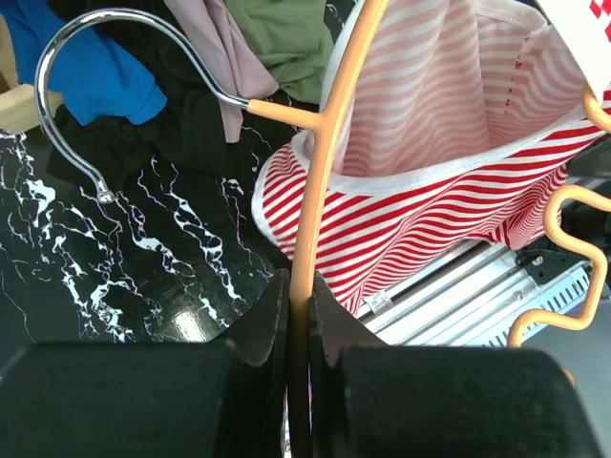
The estimated depth of pixel x=475, y=333 from the camera is 480 mm.
The camera sees pixel x=424, y=316 at a depth of 476 mm.
The picture puts pixel x=133, y=288 at a depth of 440 mm.
The z-distance from the camera to pixel x=284, y=82 is 469 mm.
The real-world distance between pixel x=175, y=185 and pixel x=484, y=263 is approximately 413 mm.
